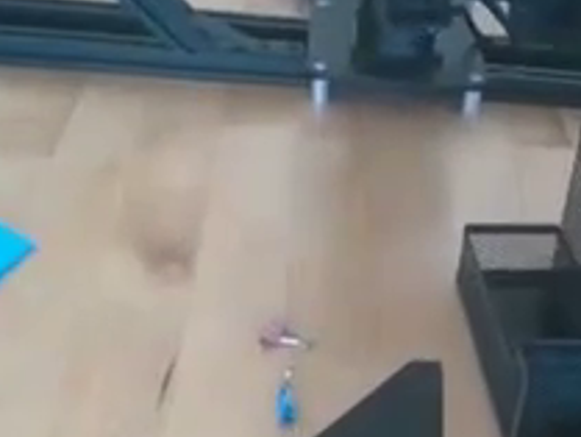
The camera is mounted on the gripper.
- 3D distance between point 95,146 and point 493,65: 0.287 meters
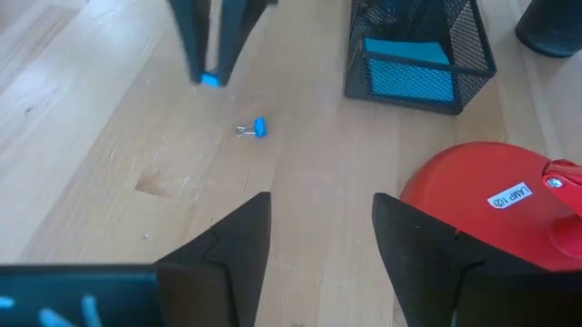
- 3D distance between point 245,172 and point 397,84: 0.146 meters
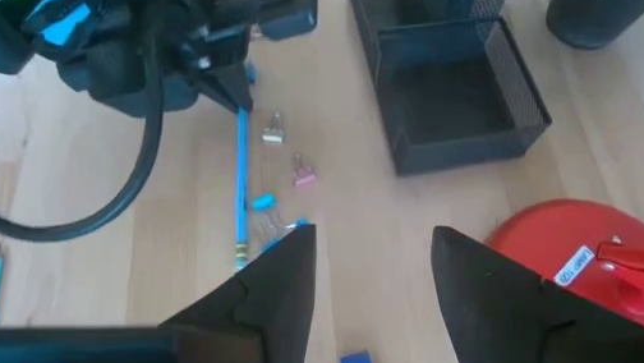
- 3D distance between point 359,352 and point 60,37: 0.252 meters
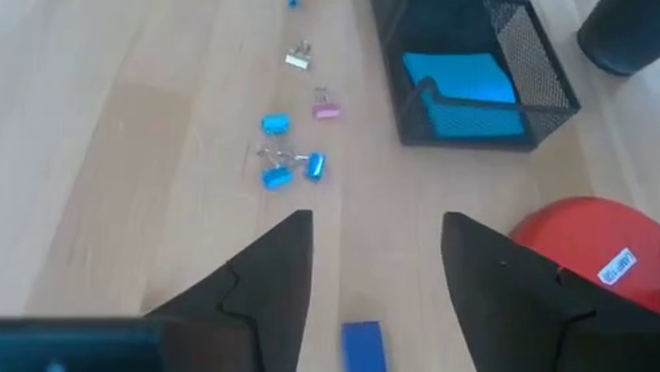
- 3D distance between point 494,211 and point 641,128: 0.187 meters
